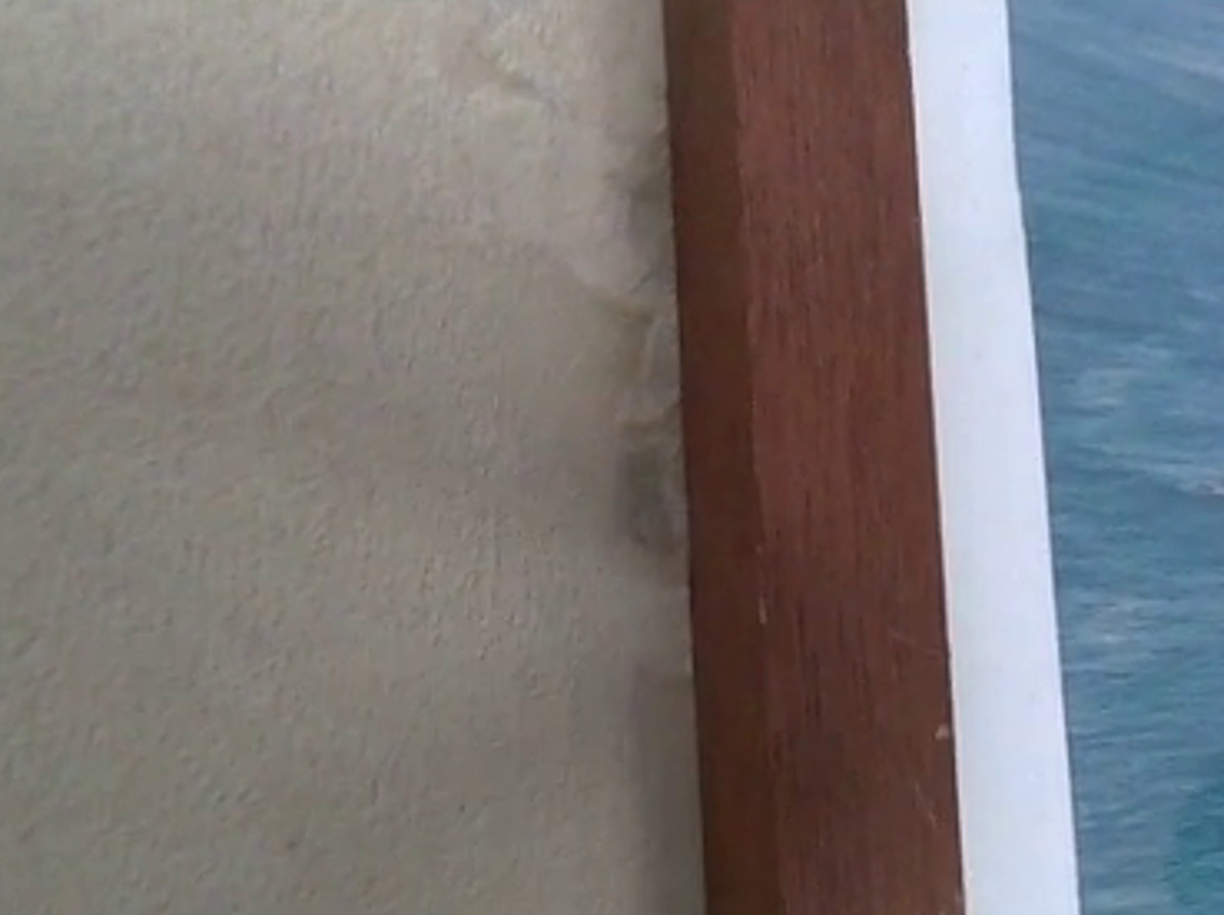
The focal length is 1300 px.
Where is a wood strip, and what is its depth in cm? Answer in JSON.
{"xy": [820, 668], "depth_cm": 12.7}
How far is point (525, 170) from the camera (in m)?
0.131
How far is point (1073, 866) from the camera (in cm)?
15.3
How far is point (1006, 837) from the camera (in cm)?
14.9
